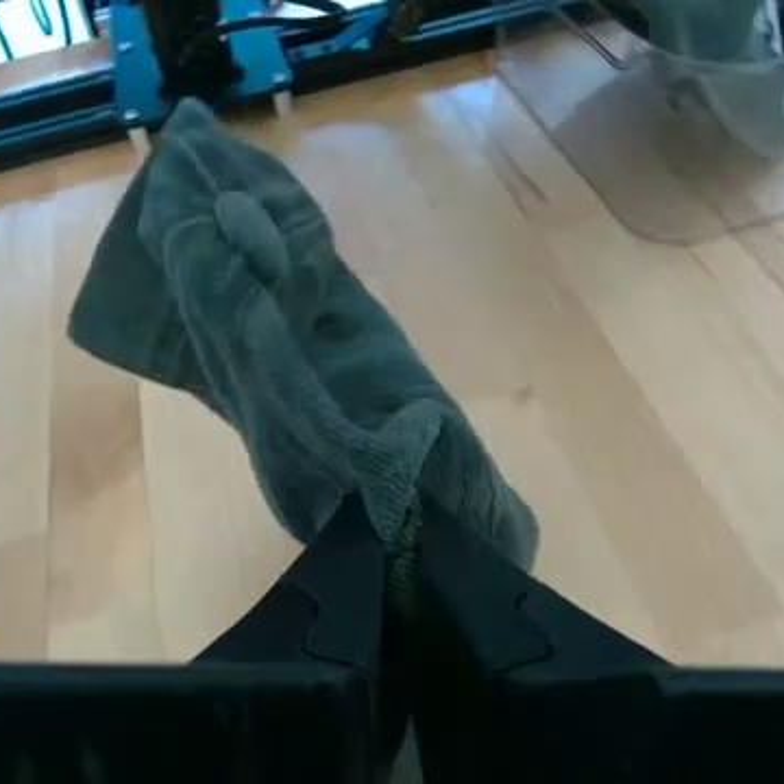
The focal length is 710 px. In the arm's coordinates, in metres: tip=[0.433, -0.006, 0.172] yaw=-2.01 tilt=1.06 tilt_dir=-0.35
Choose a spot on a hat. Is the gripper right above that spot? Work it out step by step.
Hat: at (373, 497)
Where the gripper would land: (389, 521)
Gap right in the picture ≈ -0.001 m
Gap up in the picture ≈ -0.004 m
Picture right, in the arm's axes = (cos(yaw), sin(yaw)) = (cos(-2.01), sin(-2.01)) = (-0.425, -0.905)
Picture up, in the arm's axes = (-sin(yaw), cos(yaw)) = (0.905, -0.425)
Move = gap right × picture right + gap up × picture up = -0.001 × (-0.425, -0.905) + (-0.004) × (0.905, -0.425) = (-0.003, 0.003) m
New position = tip + move = (0.433, -0.006) + (-0.003, 0.003) = (0.430, -0.003) m
Length of the move = √((-0.003)² + 0.003²) = 0.004 m
Lined up (within 0.02 m)? 0.004 < 0.02, so yes
